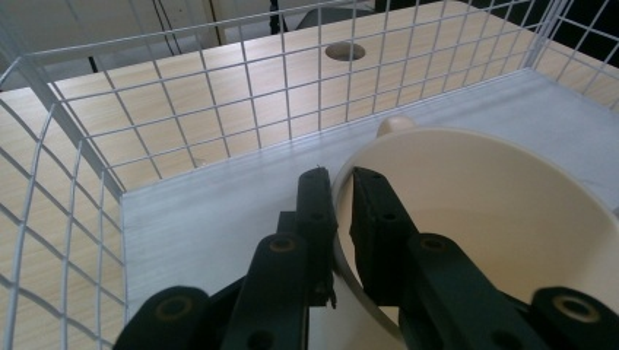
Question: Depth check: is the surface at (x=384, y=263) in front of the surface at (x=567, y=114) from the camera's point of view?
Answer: Yes

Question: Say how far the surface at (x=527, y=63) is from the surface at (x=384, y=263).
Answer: 346 millimeters

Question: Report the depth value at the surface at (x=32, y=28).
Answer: 1319 millimeters

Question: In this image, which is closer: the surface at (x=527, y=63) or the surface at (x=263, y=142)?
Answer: The surface at (x=263, y=142)

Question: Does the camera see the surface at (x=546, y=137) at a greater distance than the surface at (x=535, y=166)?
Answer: Yes

